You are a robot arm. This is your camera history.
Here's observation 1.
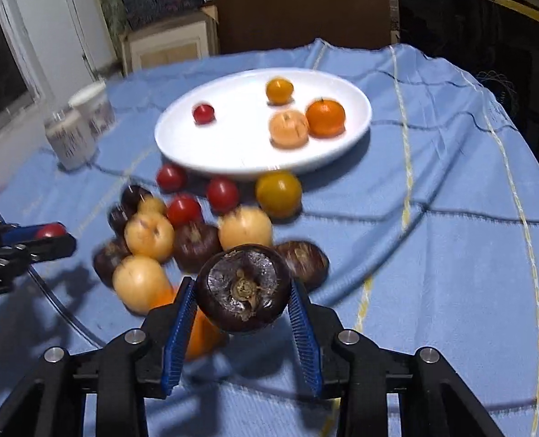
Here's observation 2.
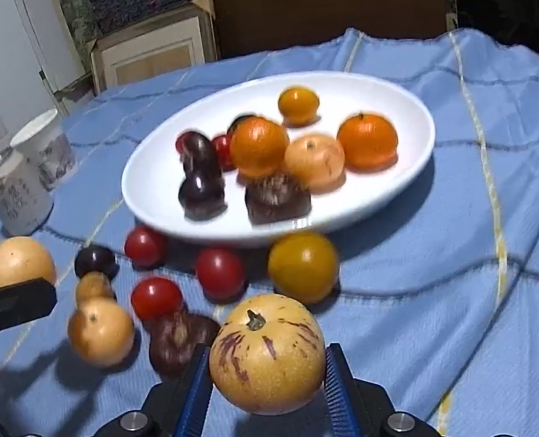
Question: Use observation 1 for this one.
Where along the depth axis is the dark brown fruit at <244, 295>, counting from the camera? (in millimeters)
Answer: 108 millimeters

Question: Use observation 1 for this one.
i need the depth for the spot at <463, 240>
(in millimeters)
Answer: 190 millimeters

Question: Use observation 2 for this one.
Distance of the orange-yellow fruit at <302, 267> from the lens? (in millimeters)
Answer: 178 millimeters

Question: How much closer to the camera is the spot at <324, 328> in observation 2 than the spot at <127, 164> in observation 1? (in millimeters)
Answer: 145 millimeters

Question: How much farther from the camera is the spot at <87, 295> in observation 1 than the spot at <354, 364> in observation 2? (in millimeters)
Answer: 45 millimeters

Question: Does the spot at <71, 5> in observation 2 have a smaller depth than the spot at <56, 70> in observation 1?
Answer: no

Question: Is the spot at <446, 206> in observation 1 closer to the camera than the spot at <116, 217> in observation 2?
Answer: yes

